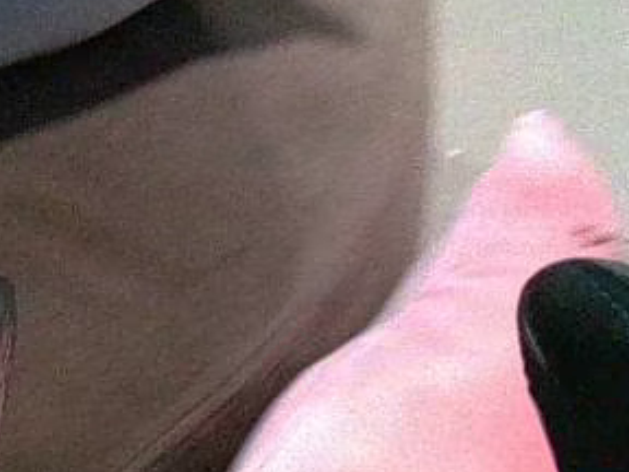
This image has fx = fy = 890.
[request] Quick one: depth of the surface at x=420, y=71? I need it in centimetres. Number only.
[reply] 47.2
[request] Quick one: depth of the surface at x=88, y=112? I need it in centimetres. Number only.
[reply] 37.6
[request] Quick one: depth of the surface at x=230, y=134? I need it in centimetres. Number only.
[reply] 38.2
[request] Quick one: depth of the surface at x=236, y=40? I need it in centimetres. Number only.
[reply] 41.4
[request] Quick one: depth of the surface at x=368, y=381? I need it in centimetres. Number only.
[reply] 35.2
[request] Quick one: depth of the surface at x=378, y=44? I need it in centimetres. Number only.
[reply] 45.0
